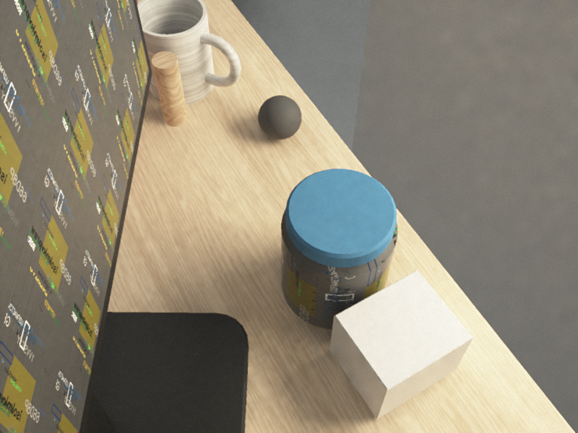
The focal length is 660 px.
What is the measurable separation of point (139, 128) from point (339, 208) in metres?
0.160

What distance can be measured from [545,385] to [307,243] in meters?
0.762

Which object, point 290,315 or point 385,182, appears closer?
point 290,315

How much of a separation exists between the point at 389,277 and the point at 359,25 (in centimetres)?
154.0

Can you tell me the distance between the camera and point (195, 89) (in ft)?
2.033

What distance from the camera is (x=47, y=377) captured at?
0.299m

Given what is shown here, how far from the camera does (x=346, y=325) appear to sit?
0.435 meters

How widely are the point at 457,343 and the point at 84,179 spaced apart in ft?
0.834

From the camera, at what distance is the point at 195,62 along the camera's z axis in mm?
596

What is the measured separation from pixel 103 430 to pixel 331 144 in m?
0.314

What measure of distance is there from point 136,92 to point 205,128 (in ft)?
0.498

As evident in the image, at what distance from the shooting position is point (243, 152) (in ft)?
1.956

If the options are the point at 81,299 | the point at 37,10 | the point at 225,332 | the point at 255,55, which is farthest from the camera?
the point at 255,55

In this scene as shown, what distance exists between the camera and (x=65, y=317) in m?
0.322

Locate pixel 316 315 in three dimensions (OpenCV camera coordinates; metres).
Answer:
(0.020, 0.072, 0.476)

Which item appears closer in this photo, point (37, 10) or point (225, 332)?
point (37, 10)

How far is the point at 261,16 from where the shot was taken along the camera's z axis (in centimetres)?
195.1

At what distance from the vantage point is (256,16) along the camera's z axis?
195.0cm

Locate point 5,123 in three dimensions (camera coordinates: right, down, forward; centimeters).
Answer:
(-10.9, -3.6, 25.3)

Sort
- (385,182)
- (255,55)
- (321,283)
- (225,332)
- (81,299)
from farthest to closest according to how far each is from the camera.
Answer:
(385,182) → (255,55) → (225,332) → (321,283) → (81,299)

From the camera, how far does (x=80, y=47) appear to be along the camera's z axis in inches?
13.45

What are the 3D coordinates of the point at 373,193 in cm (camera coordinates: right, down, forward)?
(5.7, -1.5, 44.0)
